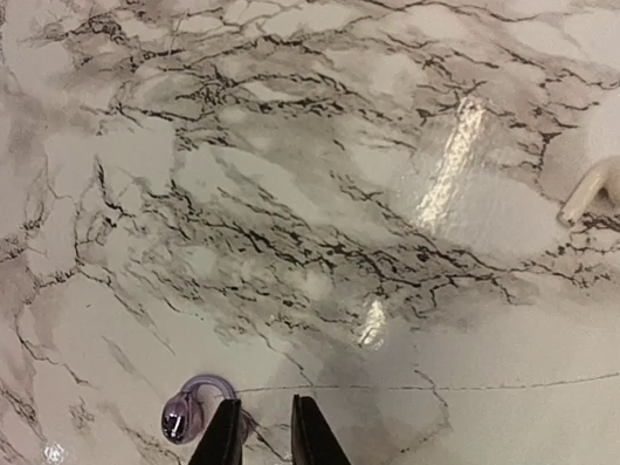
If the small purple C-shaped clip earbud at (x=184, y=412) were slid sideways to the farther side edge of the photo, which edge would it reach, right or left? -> right
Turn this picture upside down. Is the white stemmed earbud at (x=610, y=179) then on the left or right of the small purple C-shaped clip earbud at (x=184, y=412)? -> left
